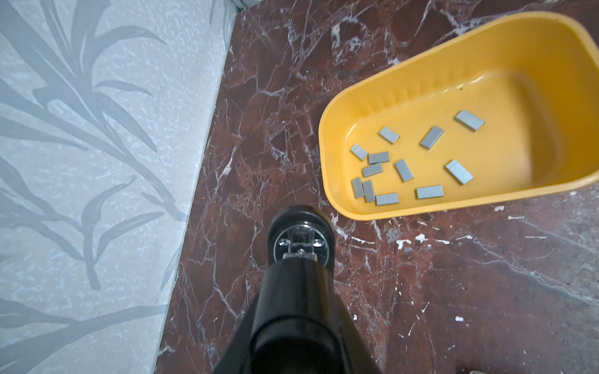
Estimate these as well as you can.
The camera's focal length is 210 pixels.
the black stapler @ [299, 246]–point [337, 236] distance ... 21.9 centimetres
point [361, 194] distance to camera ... 29.6 centimetres
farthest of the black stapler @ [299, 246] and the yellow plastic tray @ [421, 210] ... the yellow plastic tray
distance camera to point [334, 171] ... 28.9 centimetres
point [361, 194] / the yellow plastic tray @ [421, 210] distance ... 9.8 centimetres
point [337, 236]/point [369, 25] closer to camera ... point [337, 236]
